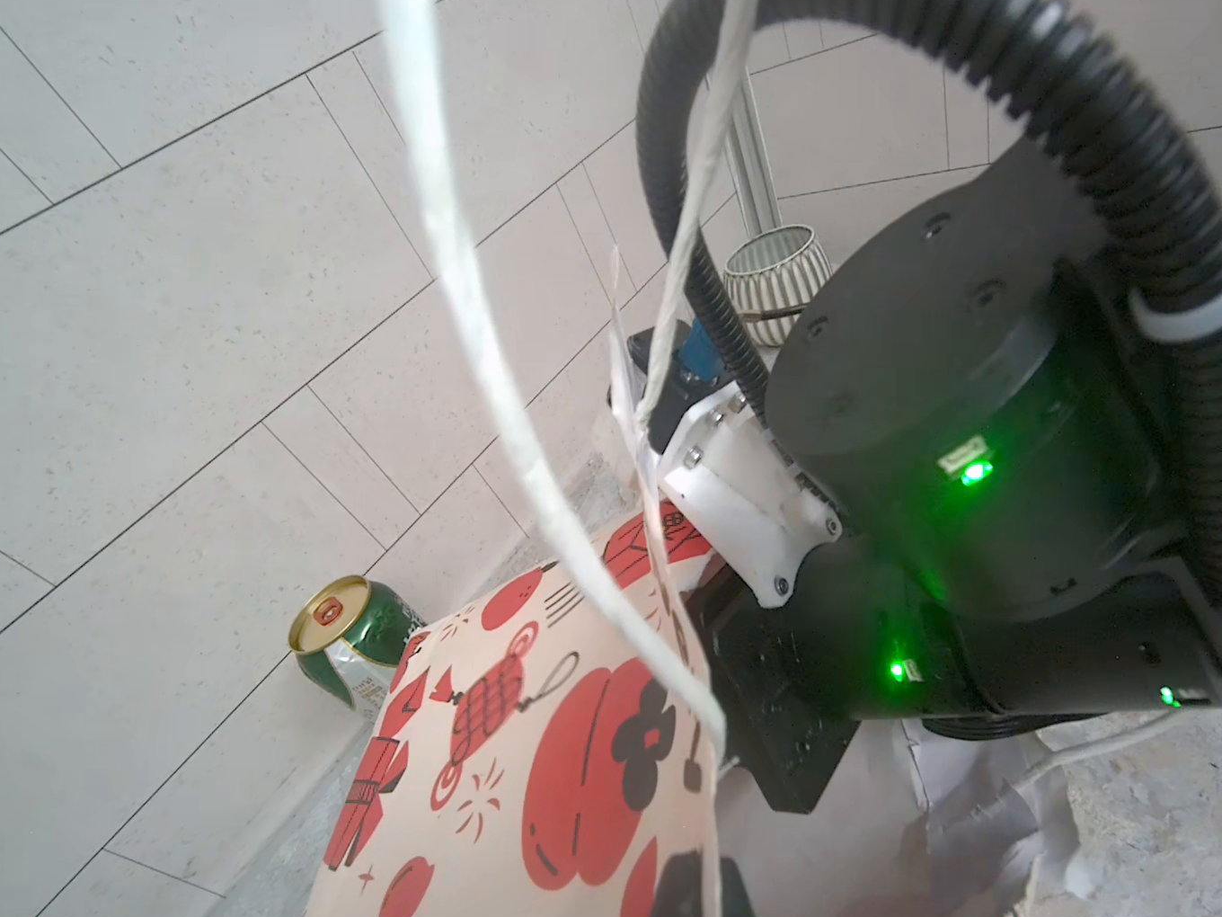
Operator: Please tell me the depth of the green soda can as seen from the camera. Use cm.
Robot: about 35.8 centimeters
